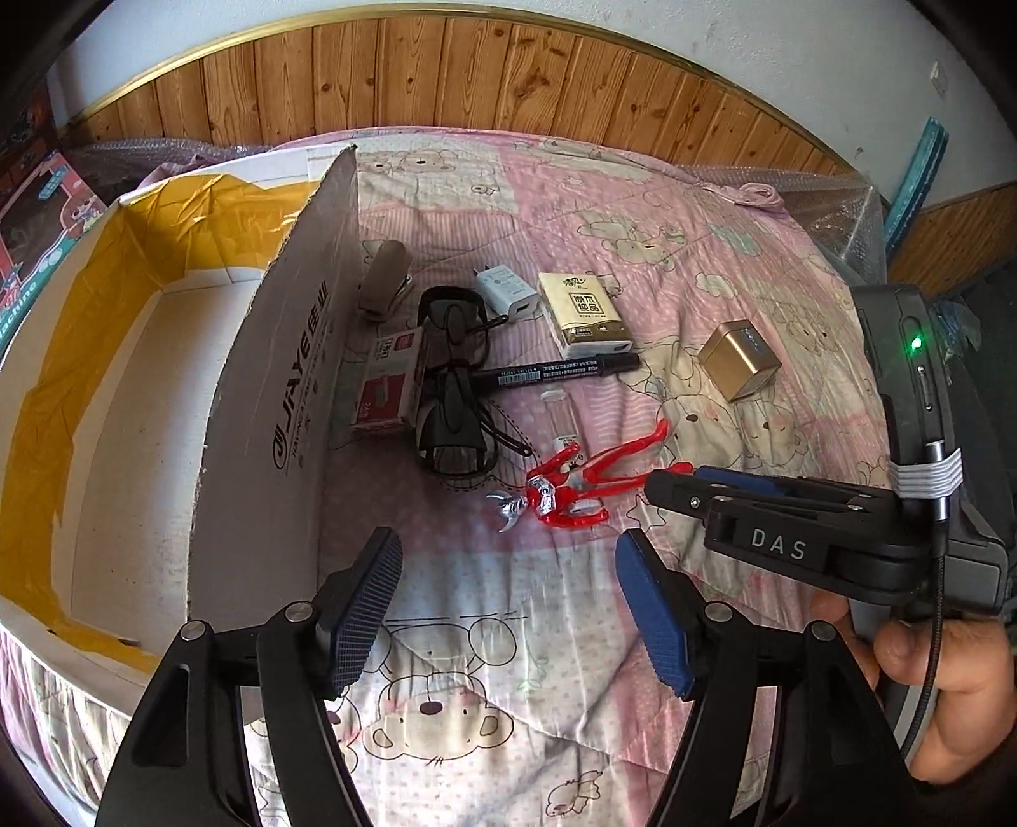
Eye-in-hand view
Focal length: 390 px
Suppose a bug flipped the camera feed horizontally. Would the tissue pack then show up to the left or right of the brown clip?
Left
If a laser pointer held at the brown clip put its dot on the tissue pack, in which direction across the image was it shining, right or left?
Right
